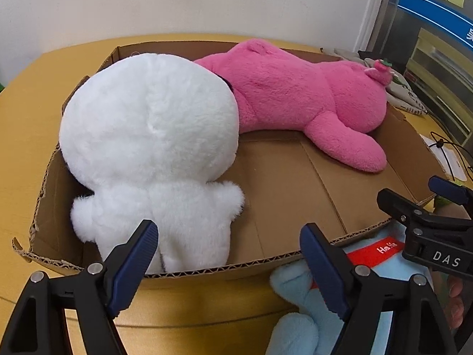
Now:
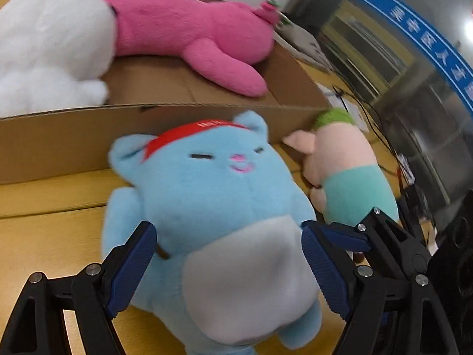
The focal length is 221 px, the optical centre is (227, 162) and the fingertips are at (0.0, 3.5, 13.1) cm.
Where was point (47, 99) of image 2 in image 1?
[183, 223]
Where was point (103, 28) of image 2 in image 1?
[234, 121]
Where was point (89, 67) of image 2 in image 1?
[220, 168]
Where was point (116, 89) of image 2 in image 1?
[243, 179]
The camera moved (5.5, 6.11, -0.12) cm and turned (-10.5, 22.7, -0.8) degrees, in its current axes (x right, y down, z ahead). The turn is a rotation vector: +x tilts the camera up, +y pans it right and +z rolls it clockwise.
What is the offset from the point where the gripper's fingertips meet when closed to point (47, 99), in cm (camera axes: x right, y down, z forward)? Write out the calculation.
Same point in image 1: (183, 223)
Lens distortion: too large to triangulate
Depth ≈ 11.4 cm
Right of the camera ≈ -12.9 cm
Down from the camera ≈ -4.5 cm
Offset = (right, down, depth) - fingertips = (-12.9, -4.5, 11.4) - (0.0, 3.5, 13.1) = (-12.9, -8.0, -1.7) cm
If I closed now, would that point be between the fingertips? no
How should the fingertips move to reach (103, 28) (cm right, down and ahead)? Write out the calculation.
Same point in image 1: (234, 121)
Lens distortion: too large to triangulate
Depth ≈ 15.2 cm
Right of the camera ≈ -11.4 cm
Down from the camera ≈ -12.3 cm
Offset = (right, down, depth) - fingertips = (-11.4, -12.3, 15.2) - (0.0, 3.5, 13.1) = (-11.4, -15.8, 2.1) cm
If I closed now, would that point be between the fingertips? no
